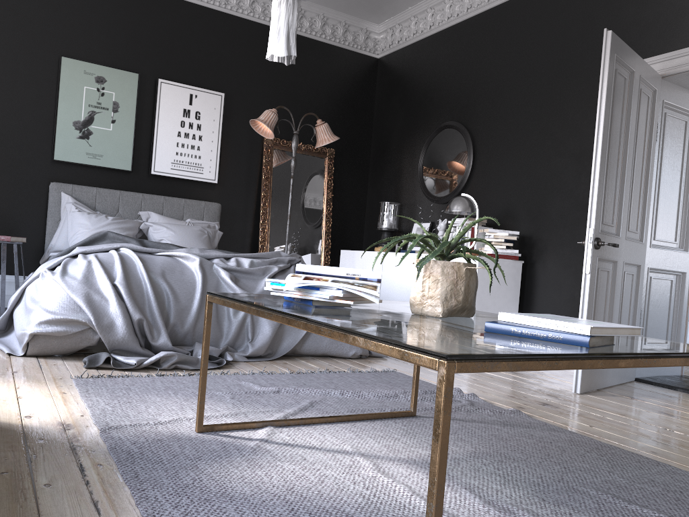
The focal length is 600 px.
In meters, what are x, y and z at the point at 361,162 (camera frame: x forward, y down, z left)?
(8.02, -1.45, -0.23)

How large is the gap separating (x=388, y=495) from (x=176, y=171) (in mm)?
5552

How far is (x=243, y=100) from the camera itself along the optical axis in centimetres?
713

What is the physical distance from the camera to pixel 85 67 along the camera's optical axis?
20.3 ft

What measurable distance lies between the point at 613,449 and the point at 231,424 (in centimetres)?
166

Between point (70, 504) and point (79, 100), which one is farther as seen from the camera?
point (79, 100)

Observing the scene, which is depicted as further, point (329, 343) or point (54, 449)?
point (329, 343)

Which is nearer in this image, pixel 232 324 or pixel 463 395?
pixel 463 395

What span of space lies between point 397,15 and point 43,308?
5779 mm

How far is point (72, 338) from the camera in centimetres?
363

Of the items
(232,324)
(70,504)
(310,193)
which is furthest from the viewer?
(310,193)

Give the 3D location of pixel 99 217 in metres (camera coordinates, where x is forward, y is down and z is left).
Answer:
(5.81, -0.52, 2.39)

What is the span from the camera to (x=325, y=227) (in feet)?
25.1

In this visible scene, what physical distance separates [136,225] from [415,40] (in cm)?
402

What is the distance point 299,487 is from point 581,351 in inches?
39.0

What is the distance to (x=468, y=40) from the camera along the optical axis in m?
6.54

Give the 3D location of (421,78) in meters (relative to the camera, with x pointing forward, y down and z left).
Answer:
(7.23, -2.32, -0.93)

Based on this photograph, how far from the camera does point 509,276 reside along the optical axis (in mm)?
5466

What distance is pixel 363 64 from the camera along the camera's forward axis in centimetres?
795

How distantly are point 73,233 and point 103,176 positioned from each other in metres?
0.93

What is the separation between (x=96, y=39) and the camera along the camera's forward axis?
6270 mm

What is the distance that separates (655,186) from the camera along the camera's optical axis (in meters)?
4.69

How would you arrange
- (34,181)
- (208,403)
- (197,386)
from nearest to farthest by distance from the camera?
(208,403)
(197,386)
(34,181)
